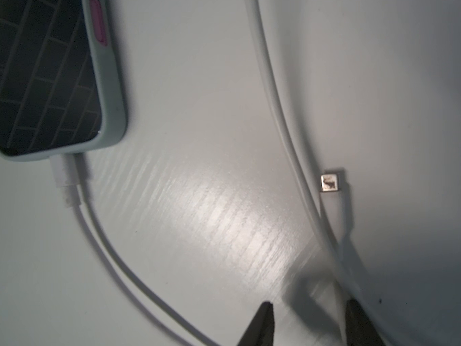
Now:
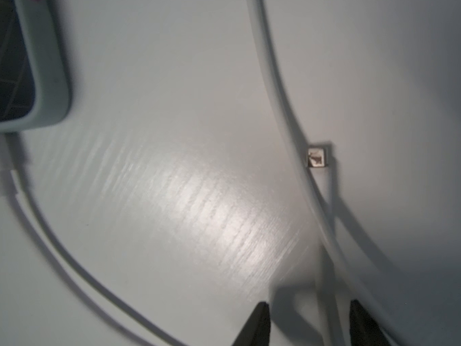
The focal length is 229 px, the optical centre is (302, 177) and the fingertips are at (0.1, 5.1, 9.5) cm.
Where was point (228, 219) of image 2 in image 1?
[257, 226]
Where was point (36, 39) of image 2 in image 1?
[103, 76]
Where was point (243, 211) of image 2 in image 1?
[271, 219]
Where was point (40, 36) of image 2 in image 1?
[107, 73]
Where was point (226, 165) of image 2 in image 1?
[256, 177]
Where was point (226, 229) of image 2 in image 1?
[256, 236]
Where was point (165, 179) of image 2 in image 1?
[202, 191]
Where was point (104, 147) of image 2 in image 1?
[152, 163]
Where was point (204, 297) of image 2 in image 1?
[235, 298]
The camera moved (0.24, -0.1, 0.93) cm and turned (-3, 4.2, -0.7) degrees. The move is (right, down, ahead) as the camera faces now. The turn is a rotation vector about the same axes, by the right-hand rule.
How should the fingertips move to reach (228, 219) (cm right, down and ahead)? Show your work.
Same point in image 1: (257, 226)
Lens distortion: small, but non-square pixels can throw off triangulation
Depth ≈ 9.6 cm
Right of the camera ≈ -3.1 cm
Down from the camera ≈ 1.6 cm
From the fingertips = (right, down, depth) - fingertips = (-3.1, 1.6, 9.6) - (0.1, 5.1, 9.5) = (-3.2, -3.5, 0.1) cm
Between the fingers? no
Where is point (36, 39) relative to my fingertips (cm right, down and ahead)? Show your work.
Same point in image 1: (103, 76)
Lens distortion: small
Corrected for the turn = (103, 76) rotated by (3, -4.2, 0.7) degrees = (67, 51)
Disparity in x = 67 - 36 = 31 px
Pixels from centre = 67 - 302 = -235 px
Depth = (focal length · move right - pixels from centre · move ahead) / disparity = (229 · 0.24 - (-235) · 0.93) / 31 = (54.96 - (-218.55)) / 31 = 273.51 / 31 = 8.8 cm
Right of the camera ≈ -10.3 cm
Down from the camera ≈ -5.0 cm
From the fingertips = (right, down, depth) - fingertips = (-10.3, -5.0, 8.8) - (0.1, 5.1, 9.5) = (-10.4, -10.1, -0.7) cm
Between the fingers? no
